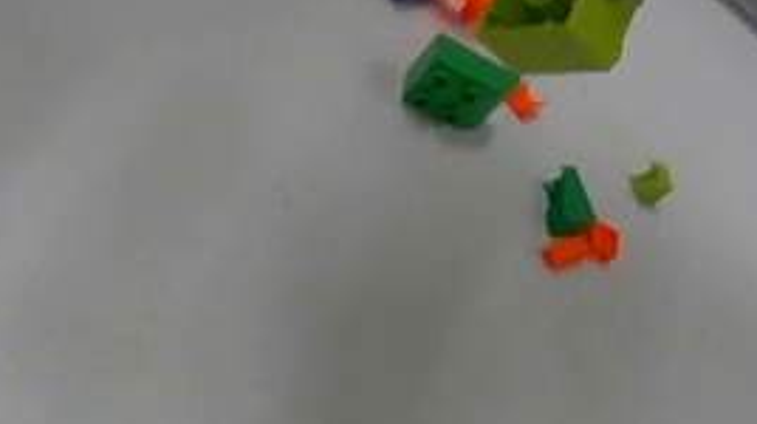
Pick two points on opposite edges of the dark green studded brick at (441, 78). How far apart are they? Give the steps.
Actual size ≈ 4.4 cm
Edge pixels: (412, 63), (492, 106)
Size in the image = √((492 - 412)² + (106 - 63)²) = 91 px
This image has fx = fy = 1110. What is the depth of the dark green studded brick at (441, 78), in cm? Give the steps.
Distance = focal length × actual size / size in the image = 1110 × 4.4 / 91 = 53.7 cm
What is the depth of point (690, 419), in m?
0.528
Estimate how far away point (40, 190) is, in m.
0.413
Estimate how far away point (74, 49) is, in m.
0.451
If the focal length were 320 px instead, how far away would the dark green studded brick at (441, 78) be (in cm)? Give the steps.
Distance = focal length × actual size / size in the image = 320 × 4.4 / 91 = 15.5 cm
